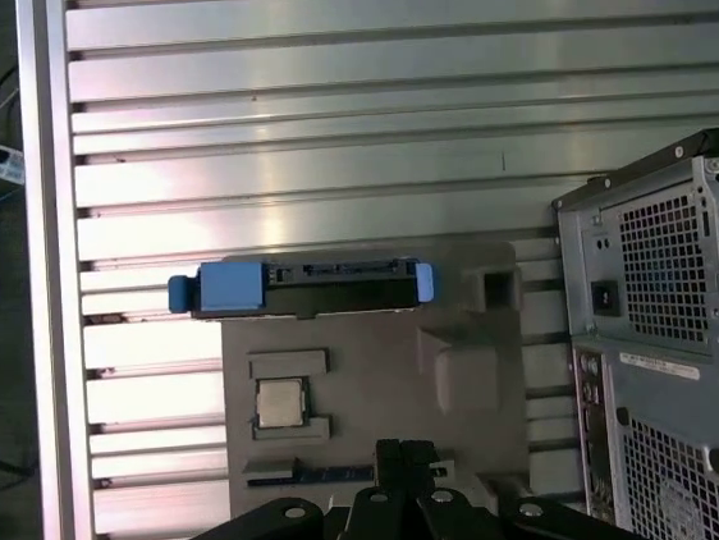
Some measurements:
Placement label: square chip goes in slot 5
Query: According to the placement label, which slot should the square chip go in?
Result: The square chip should go in slot 5.
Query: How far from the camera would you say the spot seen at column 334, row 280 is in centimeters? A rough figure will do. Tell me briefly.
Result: Looks like 22 cm.
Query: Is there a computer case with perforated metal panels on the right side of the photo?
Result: Yes, on the right.
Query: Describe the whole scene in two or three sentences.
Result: A black gripper reaches in from the bottom edge over a ridged, silvery metal work surface. A grey fixture on the surface holds a square metallic chip and a long black part with blue ends. On the right stands a metal computer case with perforated vent panels.
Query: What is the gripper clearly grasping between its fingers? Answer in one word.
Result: Nothing
